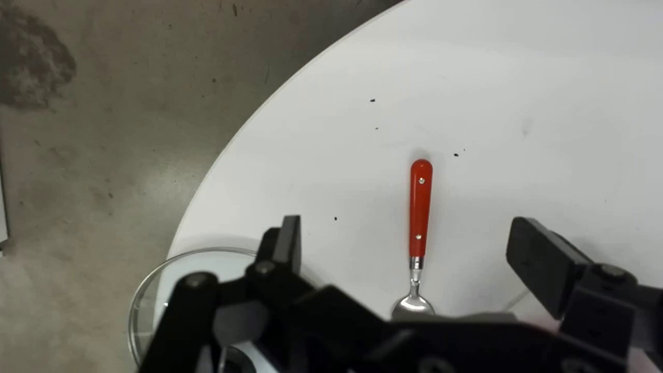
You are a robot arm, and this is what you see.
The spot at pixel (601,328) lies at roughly 0.3 ft from the camera.
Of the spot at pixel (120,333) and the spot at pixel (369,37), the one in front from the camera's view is the spot at pixel (369,37).
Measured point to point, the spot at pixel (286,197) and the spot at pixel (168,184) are 3.2 ft apart.
